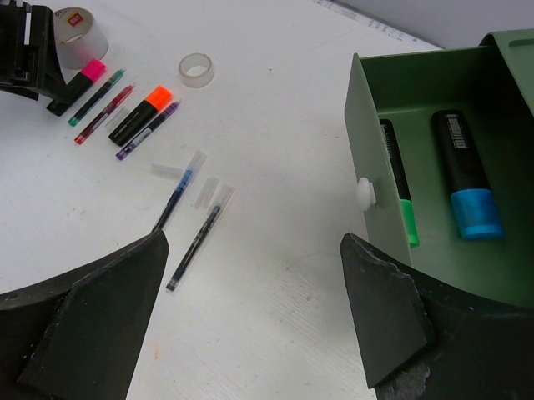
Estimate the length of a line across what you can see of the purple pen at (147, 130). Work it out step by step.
True size ≈ 11.6 cm
Endpoints: (117, 158), (178, 102)
Size in the image = √((178 - 117)² + (158 - 102)²) = 83 px
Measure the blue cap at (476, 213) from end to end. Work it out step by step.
True size ≈ 3.5 cm
Endpoints: (469, 189), (484, 239)
Size in the image = √((484 - 469)² + (239 - 189)²) = 52 px
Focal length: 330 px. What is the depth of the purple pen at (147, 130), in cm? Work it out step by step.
Depth = focal length × true size / size in the image = 330 × 11.6 / 83 = 46.1 cm
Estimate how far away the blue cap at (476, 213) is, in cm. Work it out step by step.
Depth = focal length × true size / size in the image = 330 × 3.5 / 52 = 22.2 cm
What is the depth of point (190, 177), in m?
0.423
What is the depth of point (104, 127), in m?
0.455
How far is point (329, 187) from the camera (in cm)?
41.2
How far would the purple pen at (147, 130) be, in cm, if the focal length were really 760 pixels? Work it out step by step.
Depth = focal length × true size / size in the image = 760 × 11.6 / 83 = 106.2 cm
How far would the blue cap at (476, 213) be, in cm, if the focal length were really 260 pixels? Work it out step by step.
Depth = focal length × true size / size in the image = 260 × 3.5 / 52 = 17.5 cm
